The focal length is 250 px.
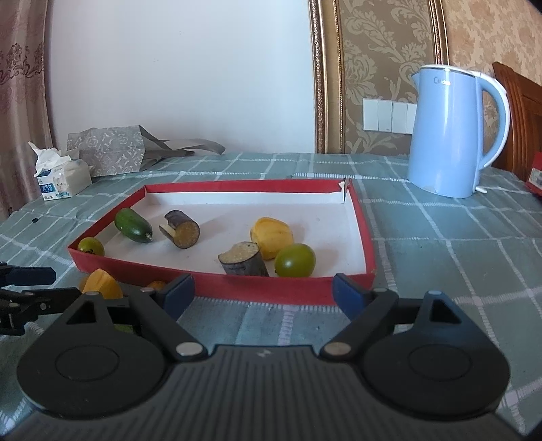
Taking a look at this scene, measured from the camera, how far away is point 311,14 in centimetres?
50.3

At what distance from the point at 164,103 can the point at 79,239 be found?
700 mm

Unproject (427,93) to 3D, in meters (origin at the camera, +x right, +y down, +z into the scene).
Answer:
(0.293, -0.215, 0.341)

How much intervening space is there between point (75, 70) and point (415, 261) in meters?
1.338

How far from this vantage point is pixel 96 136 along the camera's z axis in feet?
1.785

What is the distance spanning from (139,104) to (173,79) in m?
0.175

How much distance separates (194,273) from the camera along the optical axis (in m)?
0.188

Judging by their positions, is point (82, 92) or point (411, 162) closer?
point (411, 162)

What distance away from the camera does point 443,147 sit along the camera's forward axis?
0.343 meters

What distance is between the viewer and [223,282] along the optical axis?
188 mm

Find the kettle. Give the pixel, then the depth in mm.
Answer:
(451, 136), 328 mm

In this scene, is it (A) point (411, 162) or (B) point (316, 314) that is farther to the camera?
(A) point (411, 162)

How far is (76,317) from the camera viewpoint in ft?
0.206

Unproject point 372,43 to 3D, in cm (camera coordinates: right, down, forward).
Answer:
(29.5, -46.0, 51.7)

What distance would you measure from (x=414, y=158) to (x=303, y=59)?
0.467m

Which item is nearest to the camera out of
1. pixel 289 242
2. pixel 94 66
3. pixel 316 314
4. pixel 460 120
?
pixel 316 314

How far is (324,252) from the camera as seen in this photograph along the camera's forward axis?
9.81 inches

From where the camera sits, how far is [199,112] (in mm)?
783

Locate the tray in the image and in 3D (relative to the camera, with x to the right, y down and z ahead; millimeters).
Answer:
(271, 292), at (7, 59, 185)
